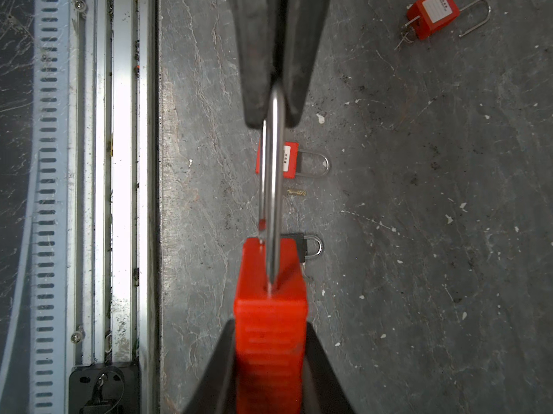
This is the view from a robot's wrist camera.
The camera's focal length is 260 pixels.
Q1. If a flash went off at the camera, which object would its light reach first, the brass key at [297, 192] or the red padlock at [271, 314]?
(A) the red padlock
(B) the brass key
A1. (A) the red padlock

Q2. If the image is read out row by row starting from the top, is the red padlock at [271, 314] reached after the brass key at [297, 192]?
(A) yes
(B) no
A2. (A) yes

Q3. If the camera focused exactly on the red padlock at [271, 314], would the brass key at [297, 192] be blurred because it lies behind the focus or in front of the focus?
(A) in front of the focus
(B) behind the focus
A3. (B) behind the focus

